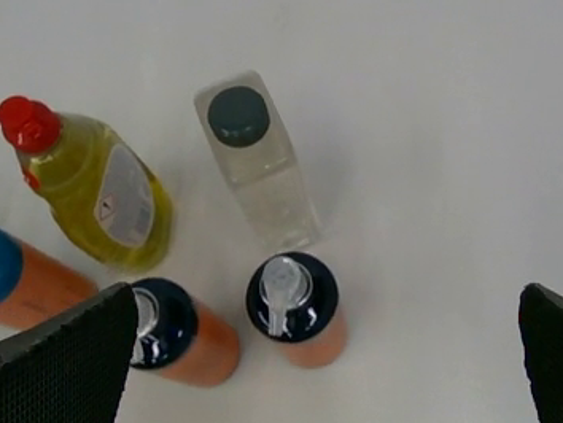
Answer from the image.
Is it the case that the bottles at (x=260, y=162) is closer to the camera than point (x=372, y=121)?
yes
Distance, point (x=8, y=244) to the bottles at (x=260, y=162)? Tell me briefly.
Around 17.3 cm.
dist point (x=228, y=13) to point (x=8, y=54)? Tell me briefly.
My estimate is 22.0 cm.
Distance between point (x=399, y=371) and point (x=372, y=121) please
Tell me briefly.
Close to 21.8 cm.
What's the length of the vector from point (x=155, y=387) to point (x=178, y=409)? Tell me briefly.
I get 2.6 cm.
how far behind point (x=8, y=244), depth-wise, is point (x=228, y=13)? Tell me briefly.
By about 20.3 cm.
